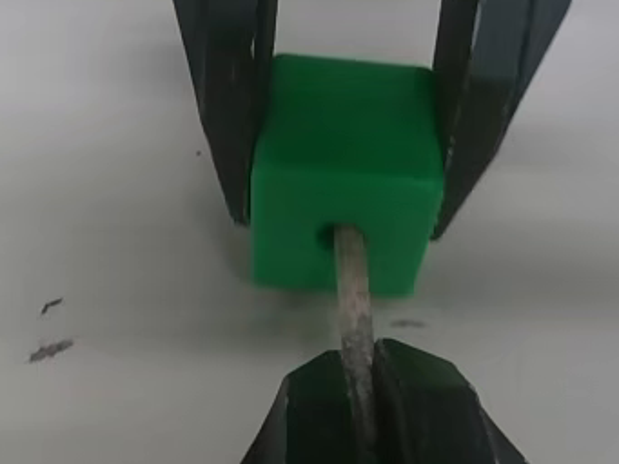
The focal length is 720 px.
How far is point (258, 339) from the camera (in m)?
0.123
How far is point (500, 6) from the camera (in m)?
0.098
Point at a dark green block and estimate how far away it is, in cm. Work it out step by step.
Location: (347, 198)
Opposite edges: (253, 168), (443, 184)
Apparent size = sqrt((443 - 253)**2 + (184 - 168)**2) = 191 px
True size ~ 2.8 cm
Distance from the camera = focal length * true size / apparent size = 720 * 2.8 / 191 = 10.6 cm
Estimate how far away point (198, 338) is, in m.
0.124
